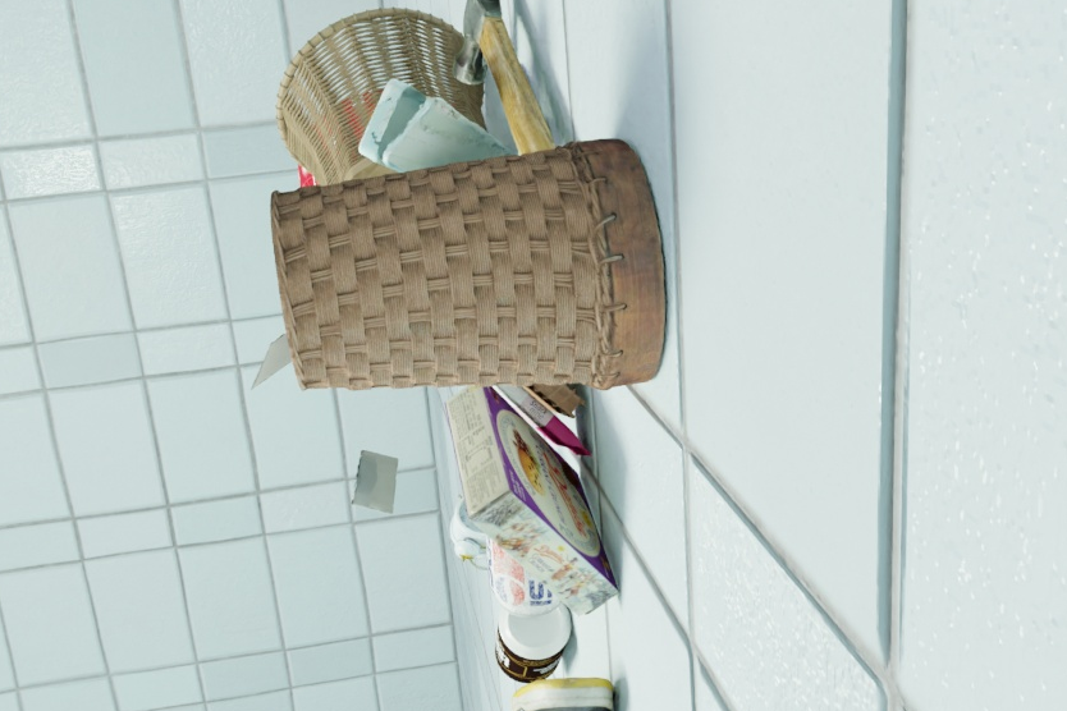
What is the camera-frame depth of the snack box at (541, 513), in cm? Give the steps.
Edges: (446, 412), (616, 594)
Real size across the line of sight ≈ 19.4 cm
Apparent size = √((616 − 446)² + (594 − 412)²) = 249 px
Focal length ≈ 1170 px
Depth = focal length × real size / apparent size = 1170 × 19.4 / 249 = 91.2 cm
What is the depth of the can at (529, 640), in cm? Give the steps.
Edges: (533, 613), (532, 681)
Real size across the line of sight ≈ 7.0 cm
Apparent size = √((533 − 532)² + (681 − 613)²) = 68 px
Depth = focal length × real size / apparent size = 1170 × 7.0 / 68 = 120.4 cm
